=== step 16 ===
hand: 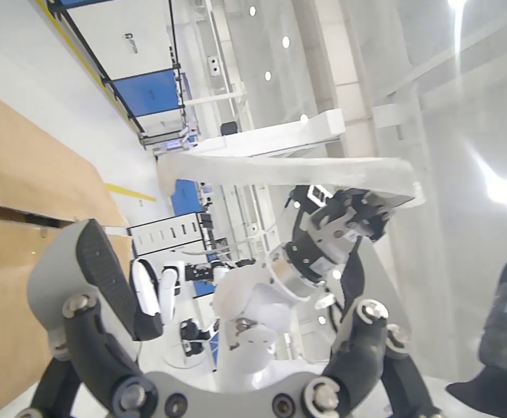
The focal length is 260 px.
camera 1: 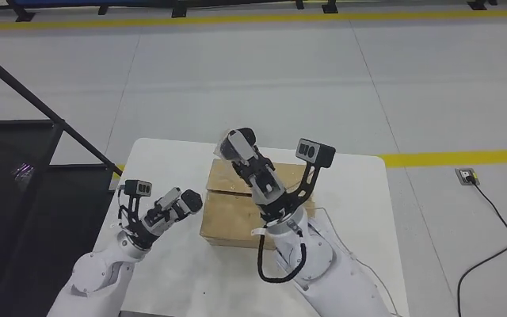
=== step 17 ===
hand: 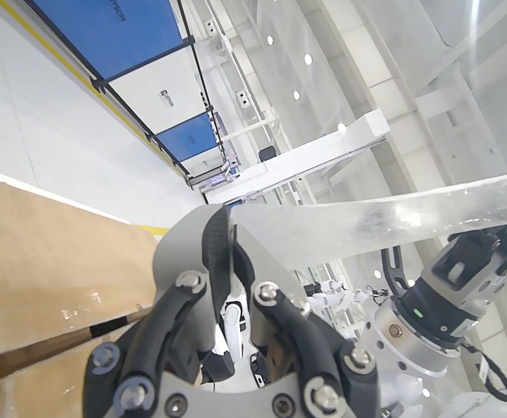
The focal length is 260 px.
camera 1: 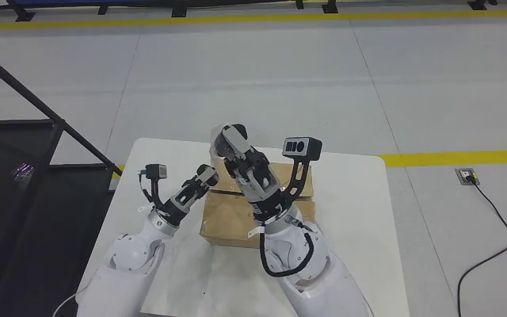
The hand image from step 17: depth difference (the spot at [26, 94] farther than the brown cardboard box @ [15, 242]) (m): 1.26
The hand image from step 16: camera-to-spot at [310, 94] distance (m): 7.14
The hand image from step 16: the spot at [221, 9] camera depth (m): 6.70
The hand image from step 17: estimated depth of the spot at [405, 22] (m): 5.60
